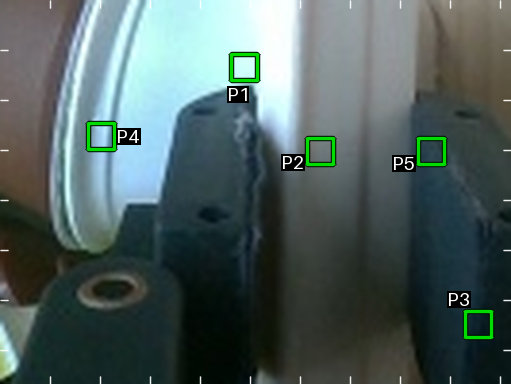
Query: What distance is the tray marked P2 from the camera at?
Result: I'd say 0.092 m.
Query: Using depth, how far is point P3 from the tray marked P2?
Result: I get 0.026 m.
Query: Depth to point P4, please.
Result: About 0.110 m from the camera.
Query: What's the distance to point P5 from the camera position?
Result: Roughly 0.090 m from the viewpoint.
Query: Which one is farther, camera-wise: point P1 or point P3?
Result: The more distant is point P1.
